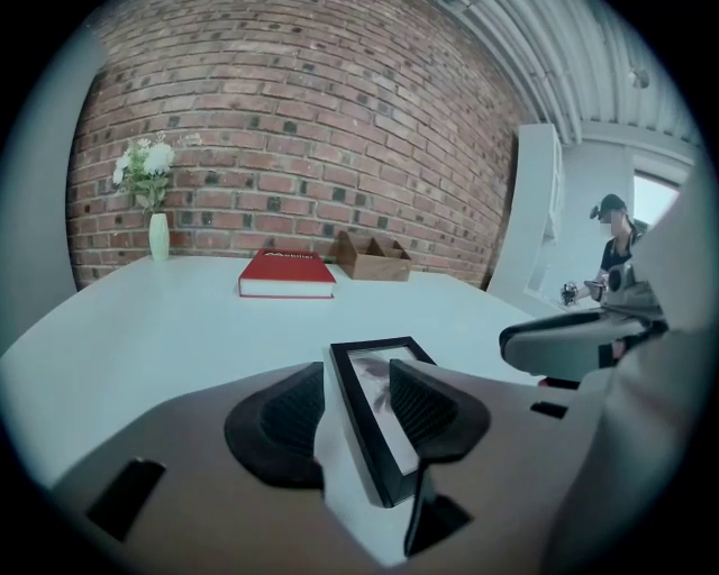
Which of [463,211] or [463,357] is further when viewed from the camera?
[463,211]

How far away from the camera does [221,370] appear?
125 millimetres

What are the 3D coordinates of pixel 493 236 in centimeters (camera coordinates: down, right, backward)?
(-31.8, 93.6, -94.9)

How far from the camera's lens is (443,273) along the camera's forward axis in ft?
2.765

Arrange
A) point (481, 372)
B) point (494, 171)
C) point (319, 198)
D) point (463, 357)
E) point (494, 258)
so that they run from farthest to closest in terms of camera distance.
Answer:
point (494, 258) → point (494, 171) → point (319, 198) → point (463, 357) → point (481, 372)

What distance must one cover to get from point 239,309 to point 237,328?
0.049m

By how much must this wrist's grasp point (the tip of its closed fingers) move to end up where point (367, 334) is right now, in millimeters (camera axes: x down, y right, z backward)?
(18, 8, -121)

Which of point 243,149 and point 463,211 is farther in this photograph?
point 463,211

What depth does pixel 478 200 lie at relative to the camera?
0.759m

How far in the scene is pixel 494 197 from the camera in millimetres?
814

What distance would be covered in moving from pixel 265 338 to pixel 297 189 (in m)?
0.433

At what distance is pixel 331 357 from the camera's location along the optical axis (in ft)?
0.574

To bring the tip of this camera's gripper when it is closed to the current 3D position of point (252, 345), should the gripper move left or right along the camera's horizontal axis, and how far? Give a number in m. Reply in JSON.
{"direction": "left", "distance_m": 0.124}

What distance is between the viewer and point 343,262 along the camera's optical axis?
0.512 metres

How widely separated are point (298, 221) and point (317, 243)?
0.090 m

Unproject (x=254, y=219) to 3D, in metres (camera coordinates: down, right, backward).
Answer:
(-0.182, -0.291, -0.427)

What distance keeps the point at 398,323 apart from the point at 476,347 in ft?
0.459

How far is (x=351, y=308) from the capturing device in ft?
0.968

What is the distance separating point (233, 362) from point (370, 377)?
13.6 cm

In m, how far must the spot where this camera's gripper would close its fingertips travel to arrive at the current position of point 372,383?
0.053

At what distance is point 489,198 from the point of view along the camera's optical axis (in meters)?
0.794

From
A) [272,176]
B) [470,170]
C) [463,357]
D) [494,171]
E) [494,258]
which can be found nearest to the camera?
[463,357]

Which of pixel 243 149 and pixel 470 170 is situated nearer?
pixel 243 149

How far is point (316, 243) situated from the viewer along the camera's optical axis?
528 mm

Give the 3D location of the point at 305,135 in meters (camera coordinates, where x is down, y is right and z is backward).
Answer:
(-0.426, -0.147, -0.386)

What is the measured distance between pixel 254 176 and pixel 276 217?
13.3 centimetres

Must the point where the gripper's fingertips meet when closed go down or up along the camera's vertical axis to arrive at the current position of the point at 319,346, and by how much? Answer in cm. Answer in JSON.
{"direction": "down", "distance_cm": 2.2}
